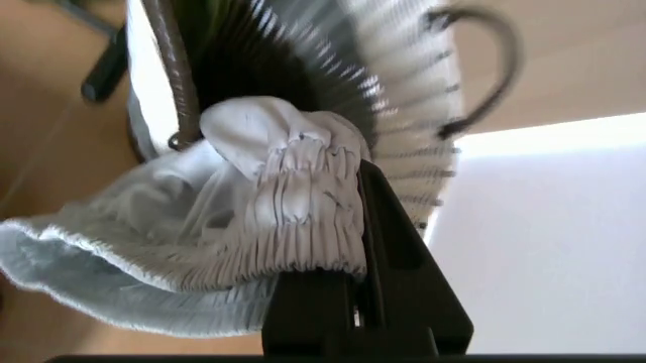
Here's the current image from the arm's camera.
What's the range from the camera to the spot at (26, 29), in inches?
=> Roughly 20.1 in.
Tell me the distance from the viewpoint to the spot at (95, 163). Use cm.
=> Its depth is about 55.7 cm.
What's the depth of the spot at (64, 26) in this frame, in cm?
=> I'd say 53.4 cm.
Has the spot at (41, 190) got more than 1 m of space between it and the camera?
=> No.
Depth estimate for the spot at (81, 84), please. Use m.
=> It's about 0.543 m away.
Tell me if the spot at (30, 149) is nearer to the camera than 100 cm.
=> Yes.
